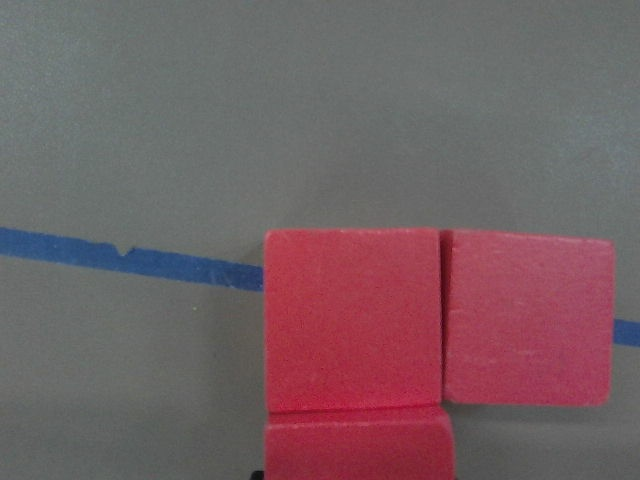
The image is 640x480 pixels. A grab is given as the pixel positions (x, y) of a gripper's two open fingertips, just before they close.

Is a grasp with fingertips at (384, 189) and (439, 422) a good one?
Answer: Yes

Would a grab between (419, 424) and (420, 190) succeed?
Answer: Yes

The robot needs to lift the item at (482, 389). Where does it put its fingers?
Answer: [[416, 412], [419, 202]]

